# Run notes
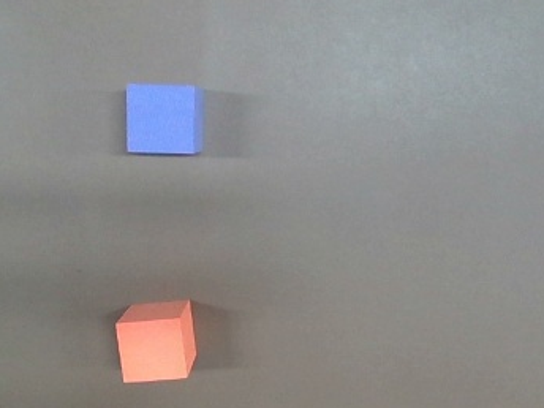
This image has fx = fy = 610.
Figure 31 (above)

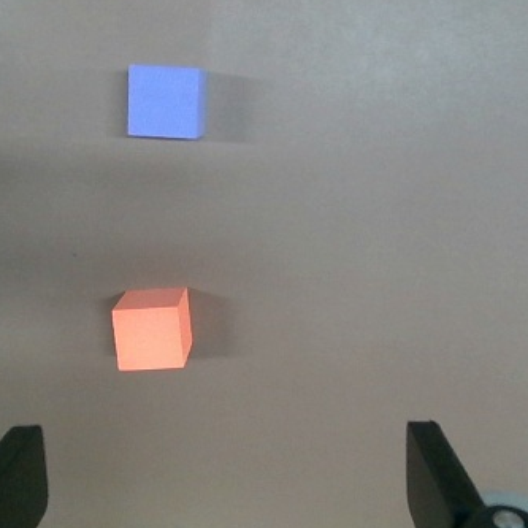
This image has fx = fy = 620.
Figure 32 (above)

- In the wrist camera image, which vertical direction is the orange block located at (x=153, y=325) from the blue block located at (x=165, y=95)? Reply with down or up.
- Down.
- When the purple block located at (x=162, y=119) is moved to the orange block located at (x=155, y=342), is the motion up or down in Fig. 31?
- Down.
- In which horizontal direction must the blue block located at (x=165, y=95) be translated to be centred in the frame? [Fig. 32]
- Right.
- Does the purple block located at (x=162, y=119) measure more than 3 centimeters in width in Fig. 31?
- Yes.
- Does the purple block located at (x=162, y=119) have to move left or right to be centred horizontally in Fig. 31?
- Right.
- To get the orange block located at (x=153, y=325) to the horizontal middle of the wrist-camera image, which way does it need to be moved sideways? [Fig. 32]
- Right.
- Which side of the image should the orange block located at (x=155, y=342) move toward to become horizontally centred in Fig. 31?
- Right.
